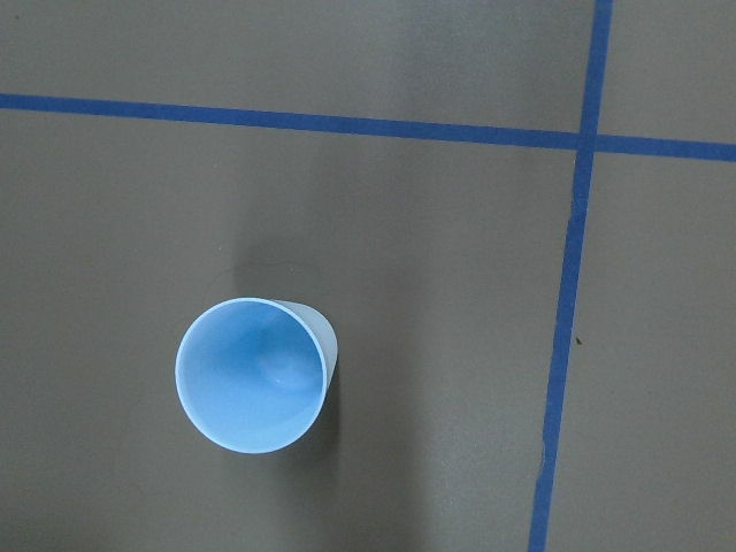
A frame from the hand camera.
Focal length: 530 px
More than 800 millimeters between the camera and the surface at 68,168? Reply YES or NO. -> NO.
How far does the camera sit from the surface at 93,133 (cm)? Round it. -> 35 centimeters.
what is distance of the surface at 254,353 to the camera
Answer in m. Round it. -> 0.34 meters.
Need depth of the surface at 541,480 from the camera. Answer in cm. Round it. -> 33 centimeters.
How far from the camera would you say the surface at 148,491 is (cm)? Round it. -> 36 centimeters.
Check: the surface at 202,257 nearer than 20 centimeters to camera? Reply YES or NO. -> NO.
